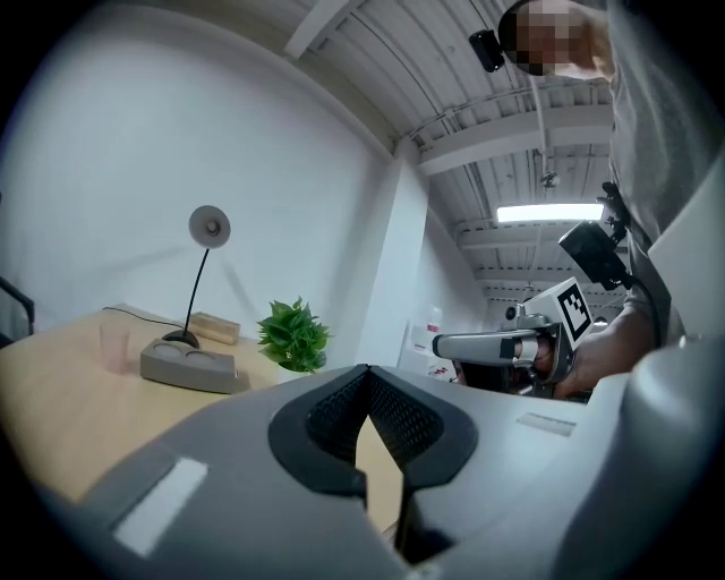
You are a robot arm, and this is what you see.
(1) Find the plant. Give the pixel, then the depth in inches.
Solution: [293, 335], 16.4 inches
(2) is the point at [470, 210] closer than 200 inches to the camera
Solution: Yes.
